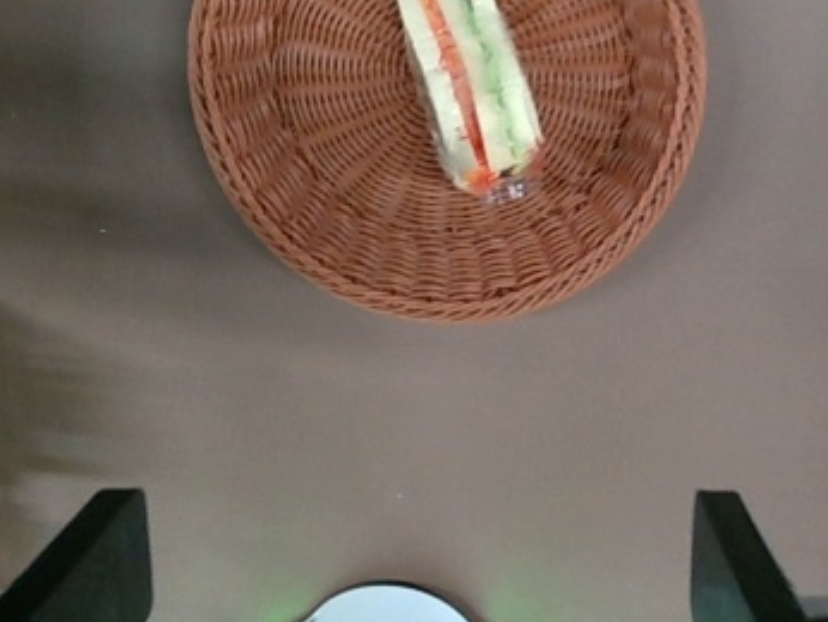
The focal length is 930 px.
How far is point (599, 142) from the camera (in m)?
0.570
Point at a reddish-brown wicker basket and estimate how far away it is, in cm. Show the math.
Position in the image: (312, 123)
Edges: (190, 63), (702, 63)
Apparent size = 702 − 190 = 512 px
Real size ≈ 29.0 cm
Depth = focal length × real size / apparent size = 930 × 29.0 / 512 = 52.7 cm
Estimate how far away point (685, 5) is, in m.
0.500
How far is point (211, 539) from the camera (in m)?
0.700
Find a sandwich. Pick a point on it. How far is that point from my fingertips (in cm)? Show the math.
Where the fingertips would meet: pixel (428, 505), depth ≈ 16.3 cm
Sandwich: pixel (477, 94), depth ≈ 47.5 cm
Forward = object depth − fingertip depth = 47.5 − 16.3 = 31.2 cm
Right of the fingertips ≈ 0.2 cm
Down from the fingertips ≈ -11.1 cm
Distance = √(forward² + right² + down²) = √(31.2² + 0.2² + (-11.1)²) = 33.1 cm
